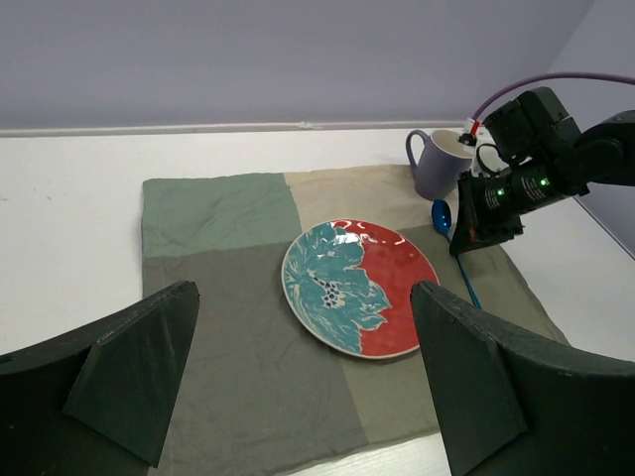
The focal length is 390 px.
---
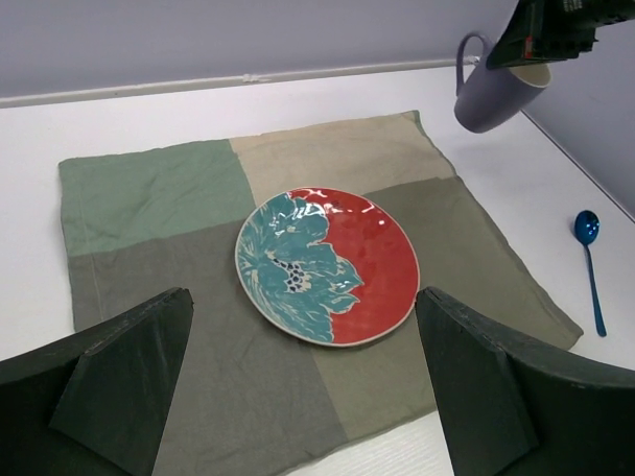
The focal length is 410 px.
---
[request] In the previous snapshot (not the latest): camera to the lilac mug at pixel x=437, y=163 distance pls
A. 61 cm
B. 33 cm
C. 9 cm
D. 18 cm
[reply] A
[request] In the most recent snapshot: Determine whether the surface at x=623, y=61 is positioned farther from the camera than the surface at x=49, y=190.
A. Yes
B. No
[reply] A
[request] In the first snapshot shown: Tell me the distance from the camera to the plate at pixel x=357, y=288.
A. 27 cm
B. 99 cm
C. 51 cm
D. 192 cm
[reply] C
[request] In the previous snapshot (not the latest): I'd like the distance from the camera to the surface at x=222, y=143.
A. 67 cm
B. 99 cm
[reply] A
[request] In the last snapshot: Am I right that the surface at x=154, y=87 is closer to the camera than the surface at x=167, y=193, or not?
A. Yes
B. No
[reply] B
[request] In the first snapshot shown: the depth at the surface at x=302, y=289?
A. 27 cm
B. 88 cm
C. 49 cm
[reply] C
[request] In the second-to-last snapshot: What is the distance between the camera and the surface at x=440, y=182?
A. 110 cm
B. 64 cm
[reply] B
